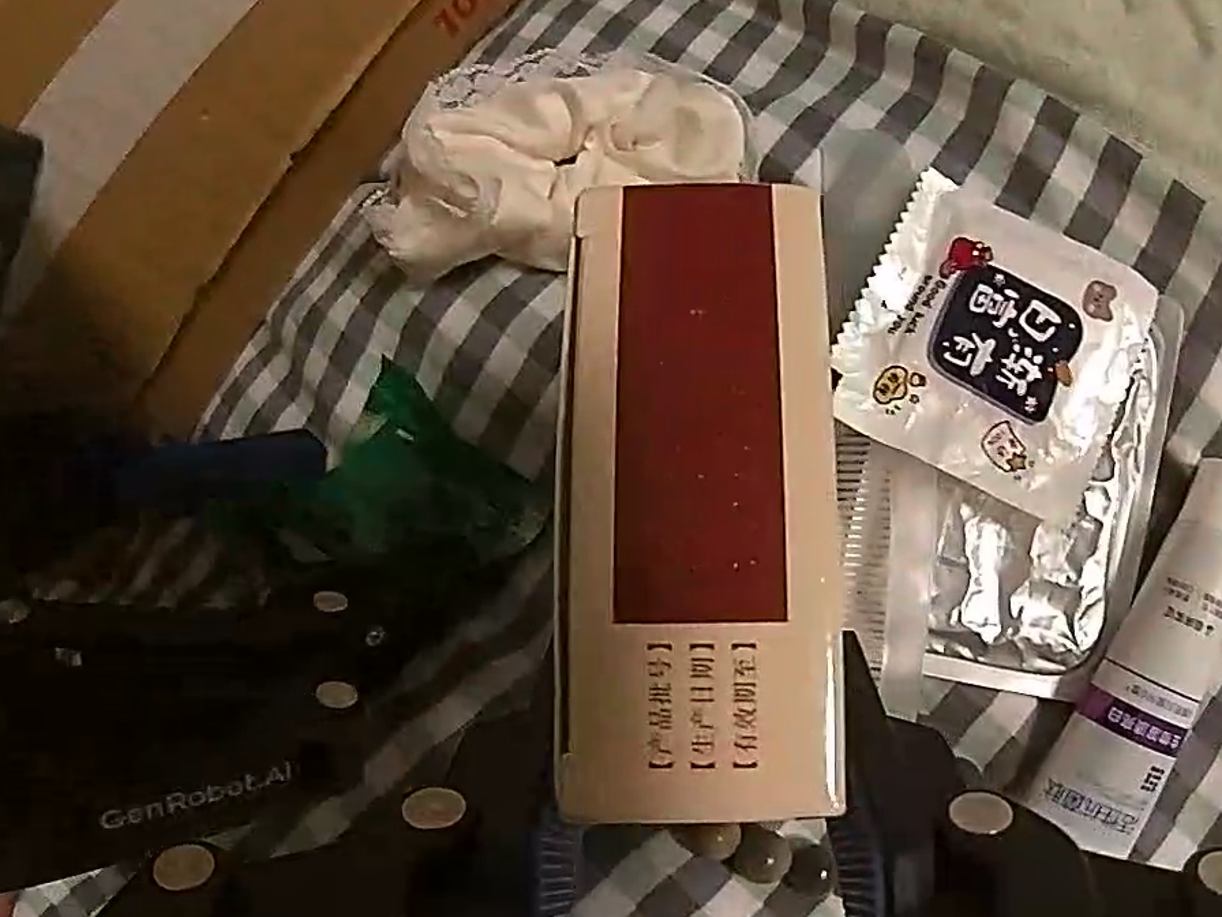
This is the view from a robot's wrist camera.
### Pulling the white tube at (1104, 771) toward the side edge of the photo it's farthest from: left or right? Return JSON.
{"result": "left"}

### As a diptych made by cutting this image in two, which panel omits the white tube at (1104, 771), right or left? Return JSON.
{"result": "left"}

